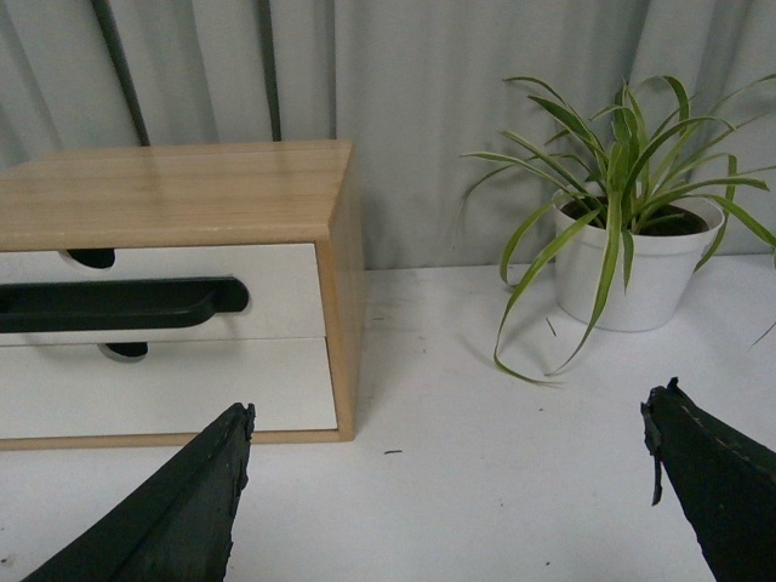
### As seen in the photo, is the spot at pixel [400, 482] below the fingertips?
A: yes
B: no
A: yes

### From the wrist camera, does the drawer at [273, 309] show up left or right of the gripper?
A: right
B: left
B: left

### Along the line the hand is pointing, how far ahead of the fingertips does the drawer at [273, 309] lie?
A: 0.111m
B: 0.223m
B: 0.223m

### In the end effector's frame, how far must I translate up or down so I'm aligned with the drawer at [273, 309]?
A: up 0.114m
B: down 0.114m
B: down 0.114m

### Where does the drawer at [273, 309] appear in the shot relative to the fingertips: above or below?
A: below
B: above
B: above

